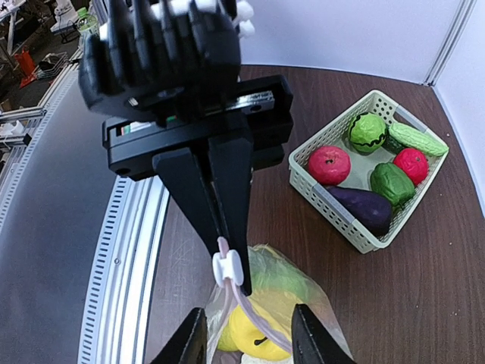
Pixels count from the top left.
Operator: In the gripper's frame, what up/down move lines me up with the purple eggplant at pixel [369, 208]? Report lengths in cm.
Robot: 10.2 down
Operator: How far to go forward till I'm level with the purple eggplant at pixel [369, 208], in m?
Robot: 0.261
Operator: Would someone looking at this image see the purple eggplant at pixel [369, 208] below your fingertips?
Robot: no
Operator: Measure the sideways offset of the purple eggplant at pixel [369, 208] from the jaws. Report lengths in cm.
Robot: 19.1 right
